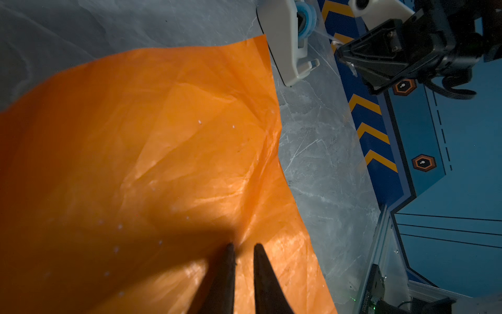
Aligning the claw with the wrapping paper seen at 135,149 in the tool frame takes 0.040m left and 0.060m up.
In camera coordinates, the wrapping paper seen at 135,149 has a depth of 0.064m.
